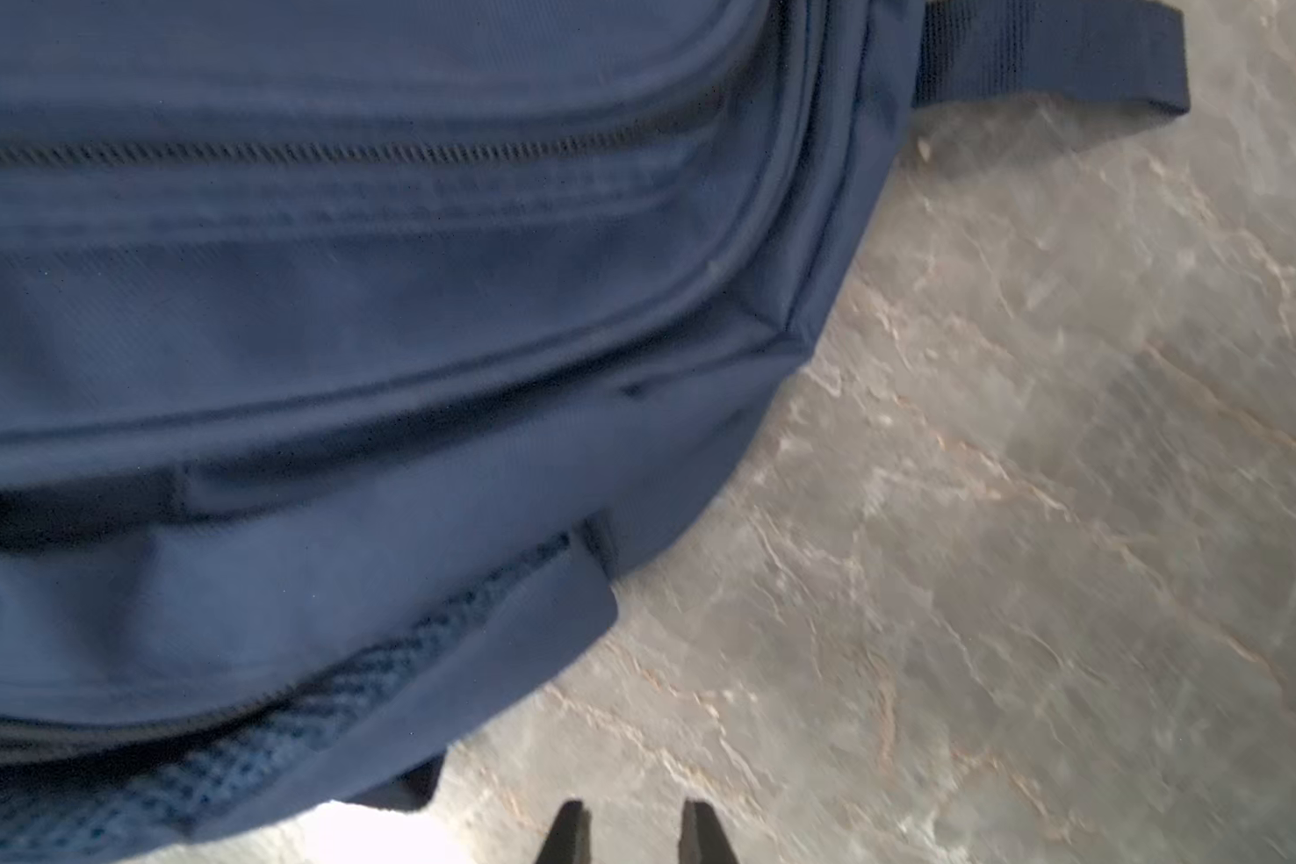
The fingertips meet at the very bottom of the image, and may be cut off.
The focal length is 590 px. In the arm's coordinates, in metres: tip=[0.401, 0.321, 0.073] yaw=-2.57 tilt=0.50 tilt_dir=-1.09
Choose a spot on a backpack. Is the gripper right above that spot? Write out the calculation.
Backpack: at (300, 314)
Going straight down, the gripper lands at: (610, 721)
Gap right in the picture ~ -0.048 m
Gap up in the picture ~ 0.076 m
Picture right, in the arm's axes = (cos(yaw), sin(yaw)) = (cos(-2.57), sin(-2.57)) = (-0.841, -0.541)
Picture up, in the arm's axes = (-sin(yaw), cos(yaw)) = (0.541, -0.841)
Move = gap right * picture right + gap up * picture up = -0.048 * (-0.841, -0.541) + 0.076 * (0.541, -0.841) = (0.081, -0.038) m
Goal = tip + move = (0.401, 0.321) + (0.081, -0.038) = (0.482, 0.283) m
Distance to move = sqrt(0.081**2 + (-0.038)**2) = 0.089 m
Lined up (within 0.02 m)? 0.089 >= 0.02, so no
